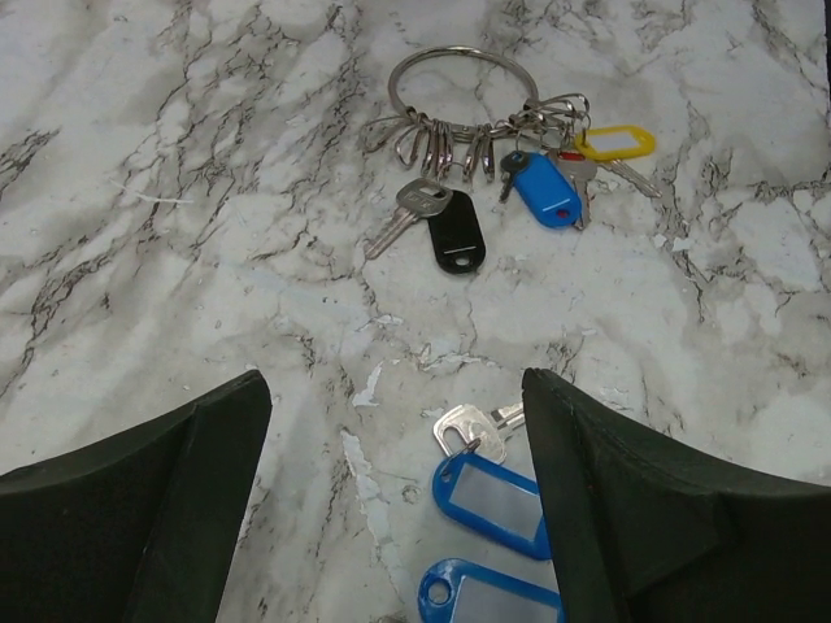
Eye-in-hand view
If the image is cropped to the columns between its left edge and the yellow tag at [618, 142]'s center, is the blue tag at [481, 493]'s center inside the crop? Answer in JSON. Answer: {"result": "yes"}
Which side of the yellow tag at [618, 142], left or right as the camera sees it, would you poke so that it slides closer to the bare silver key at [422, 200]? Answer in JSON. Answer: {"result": "right"}
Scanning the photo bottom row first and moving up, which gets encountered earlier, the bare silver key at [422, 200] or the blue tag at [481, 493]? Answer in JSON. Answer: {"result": "the blue tag"}
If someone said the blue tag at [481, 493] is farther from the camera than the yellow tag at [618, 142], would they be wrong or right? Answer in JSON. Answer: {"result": "wrong"}
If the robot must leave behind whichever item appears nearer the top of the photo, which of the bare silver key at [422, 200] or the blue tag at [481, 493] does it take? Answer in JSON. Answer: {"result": "the blue tag"}
